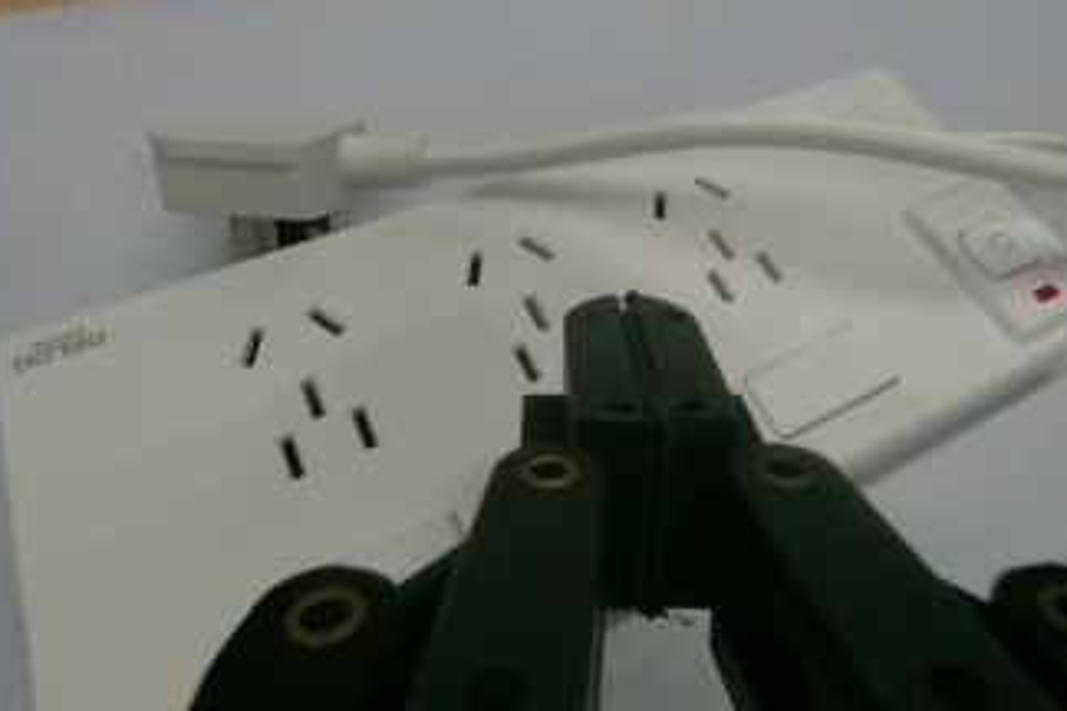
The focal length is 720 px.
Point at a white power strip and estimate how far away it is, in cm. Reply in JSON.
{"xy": [265, 413], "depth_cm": 12.4}
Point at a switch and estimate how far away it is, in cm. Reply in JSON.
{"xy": [1002, 241], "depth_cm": 15.8}
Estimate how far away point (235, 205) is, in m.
0.141
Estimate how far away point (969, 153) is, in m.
0.130
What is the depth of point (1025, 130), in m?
0.219
